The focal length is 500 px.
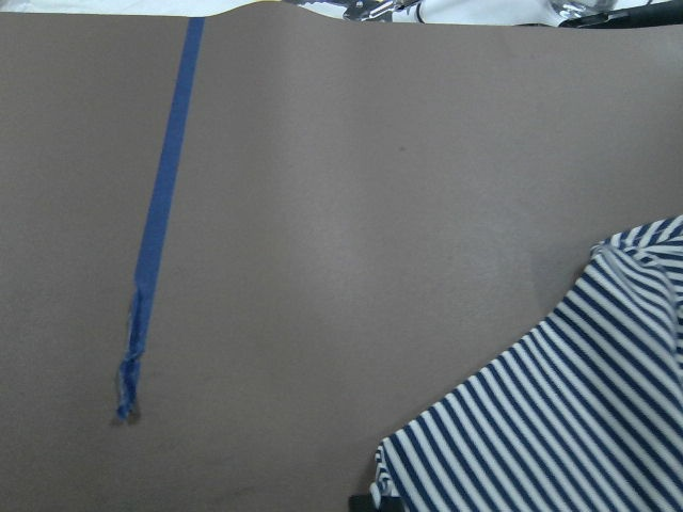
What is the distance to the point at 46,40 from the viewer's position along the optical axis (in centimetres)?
30.1

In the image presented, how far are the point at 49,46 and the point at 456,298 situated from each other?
0.280 m

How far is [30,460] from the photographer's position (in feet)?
0.578

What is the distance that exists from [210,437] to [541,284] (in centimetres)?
15.8

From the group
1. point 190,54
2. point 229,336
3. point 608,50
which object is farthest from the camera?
point 608,50

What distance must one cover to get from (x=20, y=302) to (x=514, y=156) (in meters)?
0.250

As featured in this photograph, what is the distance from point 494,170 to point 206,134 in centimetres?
15.5

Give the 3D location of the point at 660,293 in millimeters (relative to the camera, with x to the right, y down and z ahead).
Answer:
(134, 15, 208)

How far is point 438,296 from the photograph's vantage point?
0.729 feet

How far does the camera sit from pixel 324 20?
0.327 meters

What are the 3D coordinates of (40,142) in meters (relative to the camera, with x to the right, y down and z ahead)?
(-0.156, -0.060, 0.256)

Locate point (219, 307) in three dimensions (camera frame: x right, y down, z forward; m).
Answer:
(-0.053, 0.021, 0.212)

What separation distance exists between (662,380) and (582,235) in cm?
8.3

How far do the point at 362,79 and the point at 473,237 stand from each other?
0.124 m

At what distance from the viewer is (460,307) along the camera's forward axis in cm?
22.0

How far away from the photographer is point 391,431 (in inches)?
7.46

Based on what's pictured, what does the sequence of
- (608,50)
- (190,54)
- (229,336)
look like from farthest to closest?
(608,50)
(190,54)
(229,336)

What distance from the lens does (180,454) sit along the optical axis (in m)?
0.180

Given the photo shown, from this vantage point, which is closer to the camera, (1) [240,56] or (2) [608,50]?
(1) [240,56]

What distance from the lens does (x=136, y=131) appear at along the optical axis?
0.264 meters

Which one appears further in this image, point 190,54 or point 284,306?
point 190,54

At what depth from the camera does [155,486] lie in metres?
0.174
